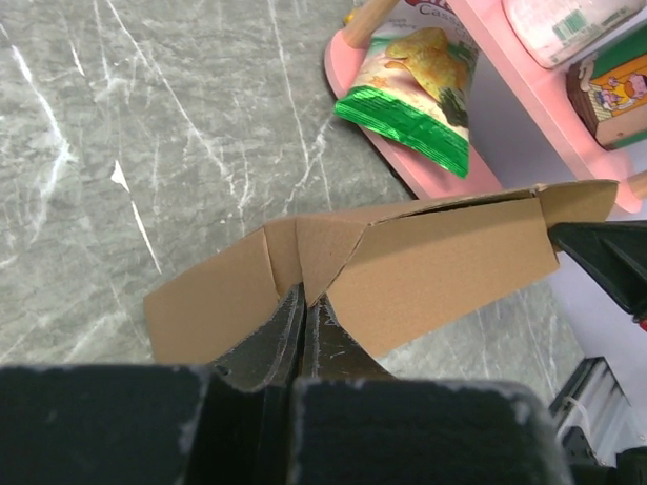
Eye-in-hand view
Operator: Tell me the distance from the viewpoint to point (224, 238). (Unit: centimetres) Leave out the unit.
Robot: 37
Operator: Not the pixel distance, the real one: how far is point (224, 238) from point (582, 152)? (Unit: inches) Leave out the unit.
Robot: 14
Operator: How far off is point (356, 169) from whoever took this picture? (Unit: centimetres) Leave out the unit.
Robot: 50
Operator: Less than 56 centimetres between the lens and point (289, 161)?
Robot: yep
